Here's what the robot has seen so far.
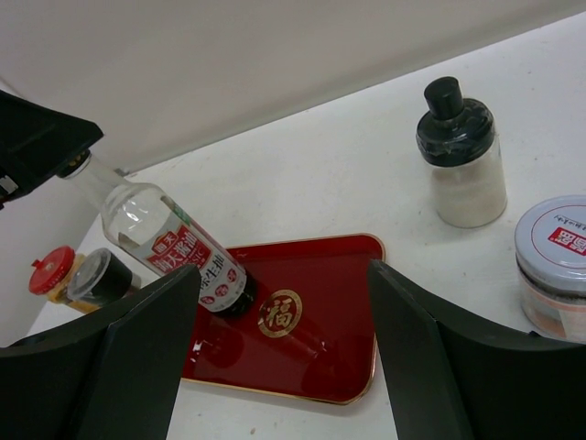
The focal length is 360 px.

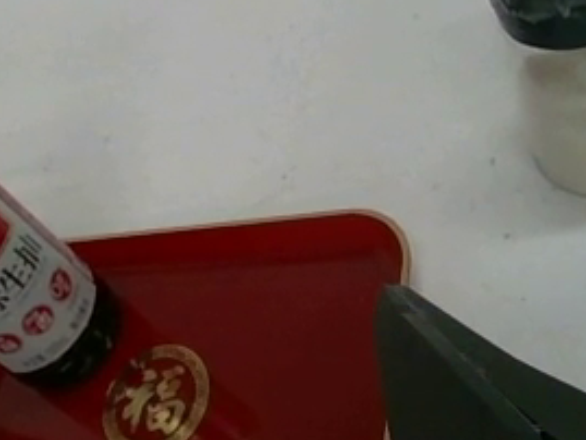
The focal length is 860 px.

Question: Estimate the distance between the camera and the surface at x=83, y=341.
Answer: Estimated at 39.6 centimetres.

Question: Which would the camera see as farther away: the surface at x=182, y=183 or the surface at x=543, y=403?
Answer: The surface at x=182, y=183 lies farther out.

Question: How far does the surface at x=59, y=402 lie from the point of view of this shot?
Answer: 40.8 centimetres.

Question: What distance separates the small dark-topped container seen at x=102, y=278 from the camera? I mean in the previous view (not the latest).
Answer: It's roughly 37.0 centimetres from the lens.

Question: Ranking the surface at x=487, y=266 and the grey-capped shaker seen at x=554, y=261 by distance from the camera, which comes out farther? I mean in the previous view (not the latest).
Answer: Farther: the surface at x=487, y=266

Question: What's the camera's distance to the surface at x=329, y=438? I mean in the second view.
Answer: The camera is 34.2 centimetres from the surface at x=329, y=438.

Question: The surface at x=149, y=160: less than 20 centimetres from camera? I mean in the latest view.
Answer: No

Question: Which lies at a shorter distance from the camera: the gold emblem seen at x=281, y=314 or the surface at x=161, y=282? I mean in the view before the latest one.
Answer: Pretty sure it's the surface at x=161, y=282.

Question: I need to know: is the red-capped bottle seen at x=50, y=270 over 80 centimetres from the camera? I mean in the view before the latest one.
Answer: No

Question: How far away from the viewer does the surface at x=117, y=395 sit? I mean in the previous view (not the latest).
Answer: That's 8.0 centimetres.

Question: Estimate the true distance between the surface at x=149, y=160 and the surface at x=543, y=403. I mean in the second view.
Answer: My estimate is 40.9 centimetres.

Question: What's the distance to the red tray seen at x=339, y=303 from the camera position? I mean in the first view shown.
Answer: Around 36.3 centimetres.

